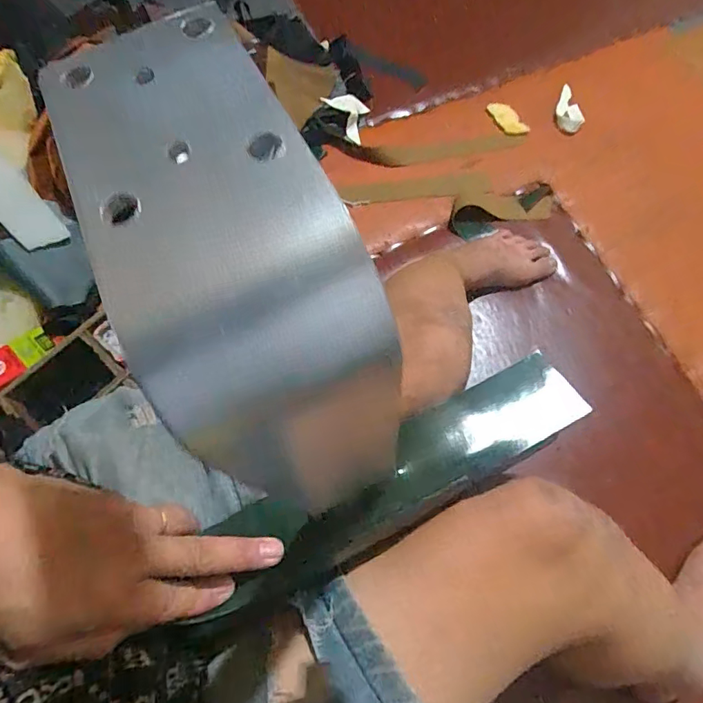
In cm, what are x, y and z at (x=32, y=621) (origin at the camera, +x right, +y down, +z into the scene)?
(-15.3, 12.7, 23.5)

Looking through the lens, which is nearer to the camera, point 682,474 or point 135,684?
point 135,684

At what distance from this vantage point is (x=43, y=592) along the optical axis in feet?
0.784

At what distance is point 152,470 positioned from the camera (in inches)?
14.67

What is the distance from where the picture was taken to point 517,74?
3.306 feet

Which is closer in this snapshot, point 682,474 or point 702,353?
point 682,474

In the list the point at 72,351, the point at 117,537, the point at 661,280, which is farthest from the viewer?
the point at 661,280

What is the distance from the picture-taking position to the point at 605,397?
725 mm

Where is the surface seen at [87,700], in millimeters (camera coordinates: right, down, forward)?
(-140, 182, 265)

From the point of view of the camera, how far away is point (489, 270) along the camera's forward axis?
31.57 inches

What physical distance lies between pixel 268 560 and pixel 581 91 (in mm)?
1092

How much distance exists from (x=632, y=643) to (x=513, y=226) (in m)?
0.646

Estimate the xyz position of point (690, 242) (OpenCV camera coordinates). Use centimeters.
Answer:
(61.1, -20.4, 90.1)

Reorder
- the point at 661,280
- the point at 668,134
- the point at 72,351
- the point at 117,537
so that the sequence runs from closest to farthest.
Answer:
the point at 117,537, the point at 72,351, the point at 661,280, the point at 668,134

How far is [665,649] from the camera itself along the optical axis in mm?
398

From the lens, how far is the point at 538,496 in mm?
362

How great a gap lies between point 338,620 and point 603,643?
188 millimetres

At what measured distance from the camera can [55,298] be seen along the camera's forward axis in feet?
2.519

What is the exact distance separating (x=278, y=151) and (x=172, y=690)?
0.323m

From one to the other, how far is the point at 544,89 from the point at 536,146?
154mm

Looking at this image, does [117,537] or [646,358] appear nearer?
[117,537]

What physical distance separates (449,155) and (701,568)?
0.741 meters

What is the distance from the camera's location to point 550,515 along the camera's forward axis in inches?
13.89
